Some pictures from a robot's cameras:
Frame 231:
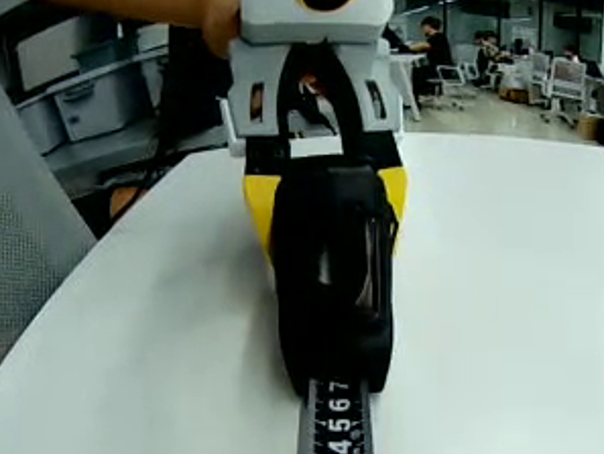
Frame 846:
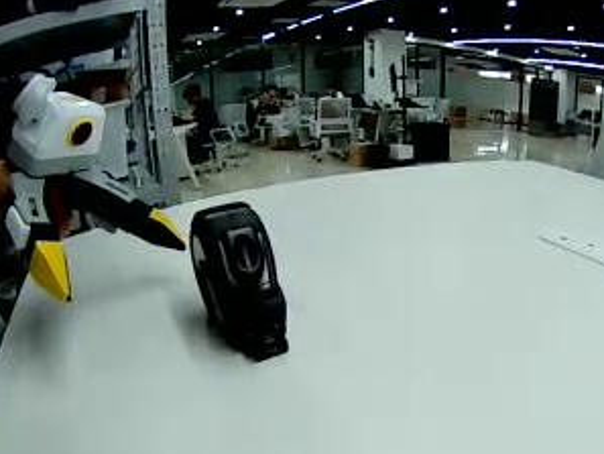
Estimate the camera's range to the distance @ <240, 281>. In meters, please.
0.27 meters
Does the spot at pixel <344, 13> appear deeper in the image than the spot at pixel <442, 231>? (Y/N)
Y
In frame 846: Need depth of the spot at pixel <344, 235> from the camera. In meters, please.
0.49 meters
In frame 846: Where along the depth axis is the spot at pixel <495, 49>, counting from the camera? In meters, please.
5.78 meters
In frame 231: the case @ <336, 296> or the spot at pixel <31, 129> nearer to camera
the case @ <336, 296>
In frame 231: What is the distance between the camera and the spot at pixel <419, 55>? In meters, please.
4.18 meters
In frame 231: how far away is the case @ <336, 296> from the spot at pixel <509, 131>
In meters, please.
4.08 meters
